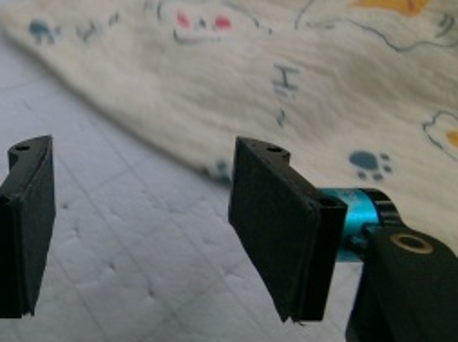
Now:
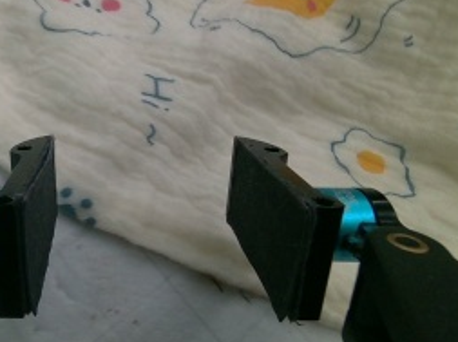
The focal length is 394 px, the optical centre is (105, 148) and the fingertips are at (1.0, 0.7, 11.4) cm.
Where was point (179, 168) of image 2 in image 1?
[304, 146]
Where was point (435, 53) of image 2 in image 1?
out of view
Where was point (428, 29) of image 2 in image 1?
out of view
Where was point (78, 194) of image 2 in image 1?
[224, 162]
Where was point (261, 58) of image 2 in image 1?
[373, 52]
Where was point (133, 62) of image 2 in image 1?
[261, 54]
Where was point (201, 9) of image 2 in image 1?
[302, 19]
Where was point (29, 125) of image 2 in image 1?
[180, 114]
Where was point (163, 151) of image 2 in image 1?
[291, 131]
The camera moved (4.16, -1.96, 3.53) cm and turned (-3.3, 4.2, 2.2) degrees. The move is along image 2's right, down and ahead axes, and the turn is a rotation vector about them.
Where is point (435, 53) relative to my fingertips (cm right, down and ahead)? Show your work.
In image 1: out of view, so can't triangulate
Depth: about 16.7 cm
Right of the camera = (x - centre x) * depth / focal length = (435 - 105) * 16.7 / 394 = 14.0 cm
Down from the camera = (y - centre y) * depth / focal length = (53 - 148) * 16.7 / 394 = -4.0 cm
From the fingertips = (right, down, depth) - fingertips = (14.0, -4.0, 16.7) - (1.0, 0.7, 11.4) = (13.0, -4.7, 5.3) cm
Is that point where the fingertips would close? no
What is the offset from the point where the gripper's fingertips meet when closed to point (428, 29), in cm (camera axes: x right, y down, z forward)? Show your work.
In image 1: out of view, so can't triangulate
Depth: about 17.1 cm
Right of the camera: about 14.2 cm
Down from the camera: about -5.2 cm
From the fingertips = (right, down, depth) - fingertips = (14.2, -5.2, 17.1) - (1.0, 0.7, 11.4) = (13.2, -5.9, 5.7) cm
Is that point where the fingertips would close? no
